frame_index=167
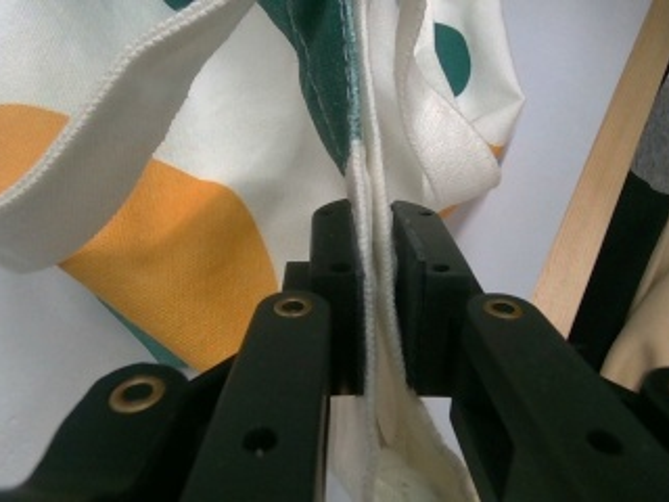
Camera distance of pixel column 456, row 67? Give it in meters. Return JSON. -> {"answer_m": 0.240}
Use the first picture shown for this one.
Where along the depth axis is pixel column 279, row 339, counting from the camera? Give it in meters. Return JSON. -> {"answer_m": 0.068}
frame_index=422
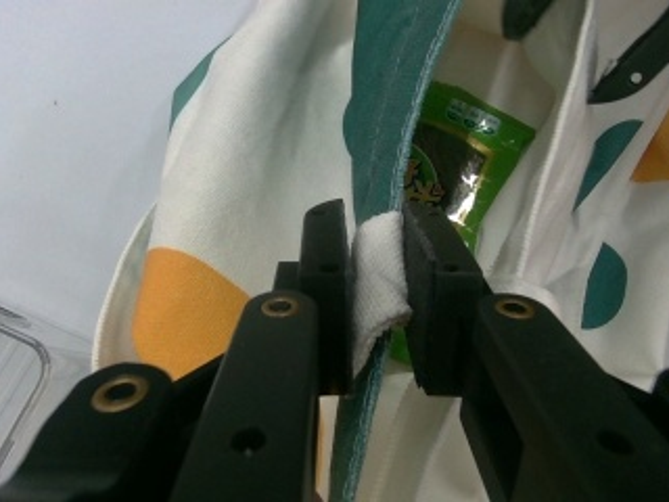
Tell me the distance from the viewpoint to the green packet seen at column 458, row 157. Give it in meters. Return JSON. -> {"answer_m": 0.231}
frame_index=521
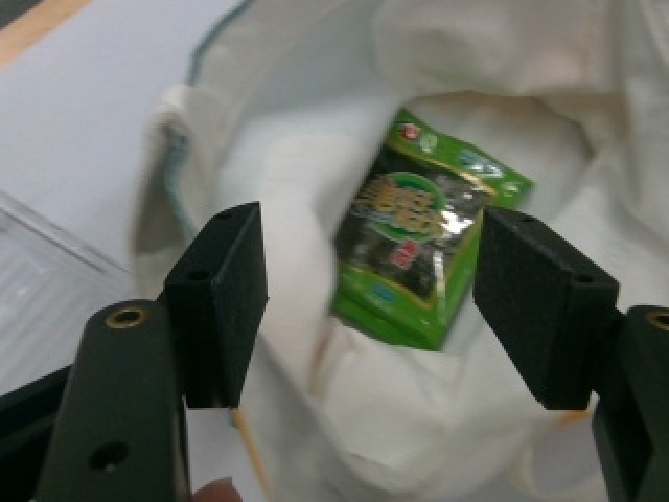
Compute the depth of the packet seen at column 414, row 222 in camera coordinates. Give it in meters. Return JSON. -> {"answer_m": 0.271}
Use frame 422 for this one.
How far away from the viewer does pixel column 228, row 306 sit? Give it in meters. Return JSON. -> {"answer_m": 0.146}
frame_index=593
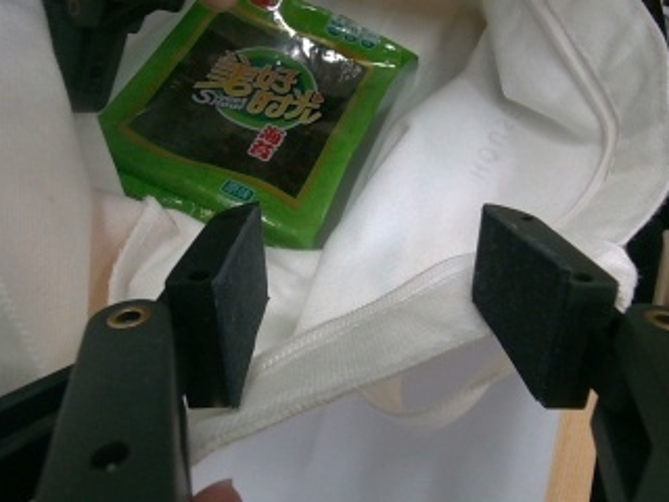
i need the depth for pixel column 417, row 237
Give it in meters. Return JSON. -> {"answer_m": 0.174}
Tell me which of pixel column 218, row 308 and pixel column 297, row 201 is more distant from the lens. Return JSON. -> {"answer": "pixel column 297, row 201"}
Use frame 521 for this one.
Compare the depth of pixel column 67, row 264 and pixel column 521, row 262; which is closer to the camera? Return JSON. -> {"answer": "pixel column 521, row 262"}
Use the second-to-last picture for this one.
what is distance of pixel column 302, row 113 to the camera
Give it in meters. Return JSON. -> {"answer_m": 0.221}
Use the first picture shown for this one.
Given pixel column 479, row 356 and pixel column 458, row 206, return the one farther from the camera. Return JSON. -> {"answer": "pixel column 458, row 206"}
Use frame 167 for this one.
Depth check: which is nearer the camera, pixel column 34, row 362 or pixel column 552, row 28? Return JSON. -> {"answer": "pixel column 34, row 362"}
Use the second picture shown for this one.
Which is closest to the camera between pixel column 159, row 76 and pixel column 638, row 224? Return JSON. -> {"answer": "pixel column 638, row 224"}
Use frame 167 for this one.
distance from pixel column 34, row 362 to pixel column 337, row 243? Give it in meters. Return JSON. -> {"answer_m": 0.156}
